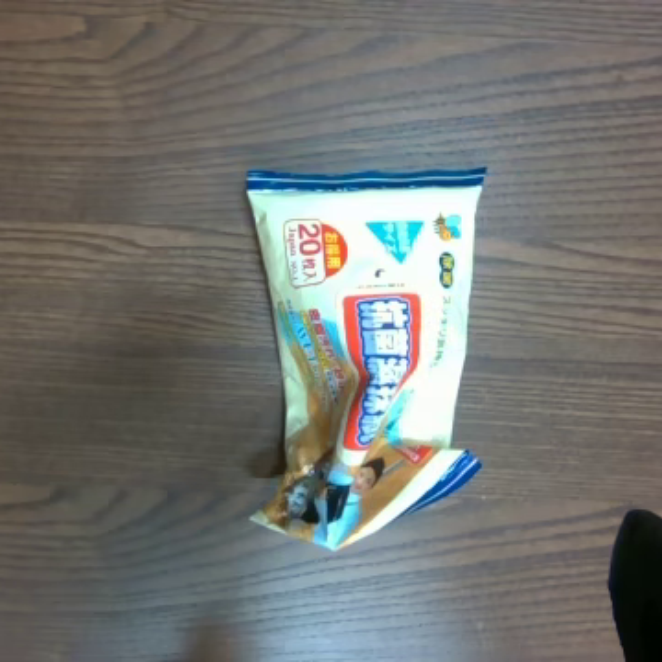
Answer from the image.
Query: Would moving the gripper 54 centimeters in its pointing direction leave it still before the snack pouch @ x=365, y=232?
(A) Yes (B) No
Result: (B) No
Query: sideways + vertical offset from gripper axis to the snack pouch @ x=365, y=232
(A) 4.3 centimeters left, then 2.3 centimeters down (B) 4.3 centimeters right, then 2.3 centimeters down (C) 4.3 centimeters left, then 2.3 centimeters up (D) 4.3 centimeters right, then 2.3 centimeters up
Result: (B) 4.3 centimeters right, then 2.3 centimeters down
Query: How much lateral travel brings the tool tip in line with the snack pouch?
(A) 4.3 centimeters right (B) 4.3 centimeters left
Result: (A) 4.3 centimeters right
